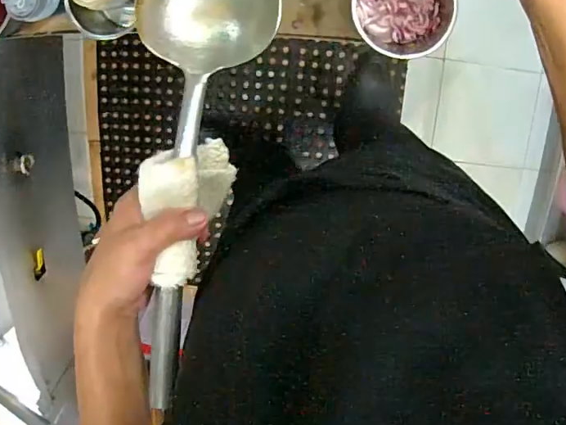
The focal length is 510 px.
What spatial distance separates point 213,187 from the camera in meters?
0.448

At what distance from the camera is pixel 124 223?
0.403 meters

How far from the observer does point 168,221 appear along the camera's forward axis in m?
0.387

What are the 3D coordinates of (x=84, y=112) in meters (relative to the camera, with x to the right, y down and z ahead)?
(-0.654, -0.318, 1.536)

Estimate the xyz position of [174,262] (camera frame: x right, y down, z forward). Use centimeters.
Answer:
(-8.6, 3.9, 39.4)

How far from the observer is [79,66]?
4.888 ft

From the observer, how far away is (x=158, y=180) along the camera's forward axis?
398 mm

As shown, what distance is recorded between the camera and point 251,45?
0.442 metres

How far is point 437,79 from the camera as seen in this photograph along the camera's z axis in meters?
1.387

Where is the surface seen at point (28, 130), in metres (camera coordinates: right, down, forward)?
(-0.525, -0.161, 0.929)

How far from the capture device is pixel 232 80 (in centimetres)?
142.9

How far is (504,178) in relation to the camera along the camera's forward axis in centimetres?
149.5
